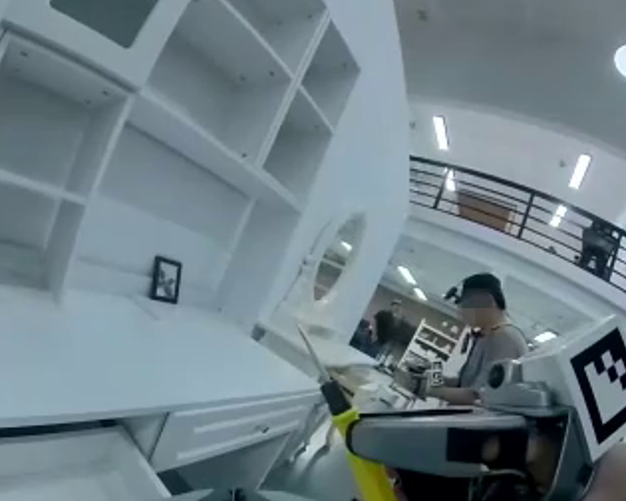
Query: Which lies at the greater depth: point (297, 486) or point (58, 352)?
Result: point (297, 486)
Query: How far is point (215, 179) from me, looking through this camera?
Result: about 1.117m
Query: Work out how much farther point (509, 267) lies from the camera than point (233, 480) does.
Result: about 3.379m
Query: Work out how far point (96, 414) is from the camera's viewpoint.
Result: about 0.284m
Query: Give the depth of point (231, 299) relative to the camera.
Result: about 1.217m
Query: Estimate how far point (58, 352) lies from point (509, 267) in the physical scene.
Result: about 5.148m
